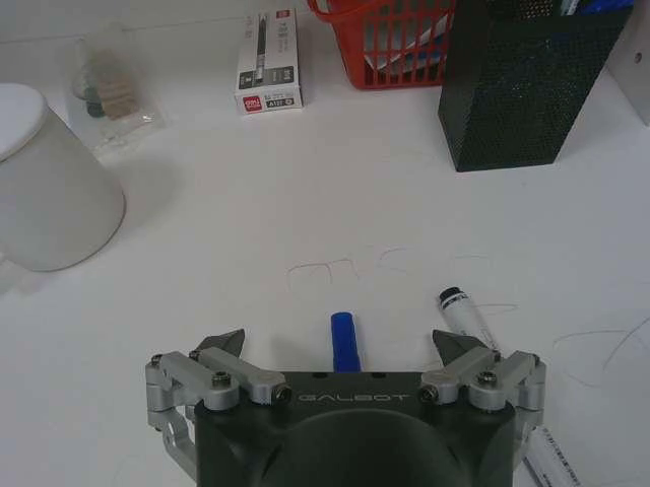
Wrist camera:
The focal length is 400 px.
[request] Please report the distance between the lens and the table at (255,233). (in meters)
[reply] About 0.285 meters.
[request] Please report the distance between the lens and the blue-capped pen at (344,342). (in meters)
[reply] About 0.219 meters.
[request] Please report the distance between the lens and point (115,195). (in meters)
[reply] About 0.299 meters.
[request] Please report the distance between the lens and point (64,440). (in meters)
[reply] About 0.218 meters.
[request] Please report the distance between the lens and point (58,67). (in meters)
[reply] About 0.449 meters.
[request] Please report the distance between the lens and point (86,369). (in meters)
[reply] About 0.241 meters.
